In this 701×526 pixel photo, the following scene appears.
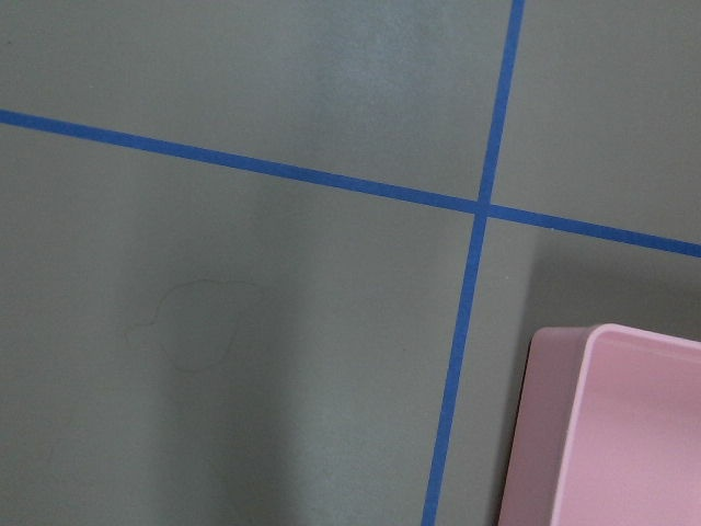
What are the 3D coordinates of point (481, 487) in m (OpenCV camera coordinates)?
(0.098, 0.171, 0.384)

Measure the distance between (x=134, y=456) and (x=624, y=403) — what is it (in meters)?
0.37

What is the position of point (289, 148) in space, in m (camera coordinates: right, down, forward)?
(-0.048, -0.087, 0.391)

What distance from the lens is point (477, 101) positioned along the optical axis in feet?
1.31

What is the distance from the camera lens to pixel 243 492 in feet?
1.24

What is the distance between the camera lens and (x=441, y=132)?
396 millimetres

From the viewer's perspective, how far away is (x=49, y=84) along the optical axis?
1.268 ft

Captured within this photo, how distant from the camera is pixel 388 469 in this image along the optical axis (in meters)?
0.38

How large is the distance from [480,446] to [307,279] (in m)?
0.18

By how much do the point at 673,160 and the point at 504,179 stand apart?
137 millimetres

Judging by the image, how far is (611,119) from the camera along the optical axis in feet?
1.32

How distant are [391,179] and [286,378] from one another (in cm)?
17.3

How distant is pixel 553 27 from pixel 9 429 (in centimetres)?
51.9

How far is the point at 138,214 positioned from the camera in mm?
384

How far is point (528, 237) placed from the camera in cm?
39.4

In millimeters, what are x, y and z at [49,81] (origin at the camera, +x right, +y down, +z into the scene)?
(-231, -138, 387)

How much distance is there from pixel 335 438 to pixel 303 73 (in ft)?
0.92

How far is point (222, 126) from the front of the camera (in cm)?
39.0
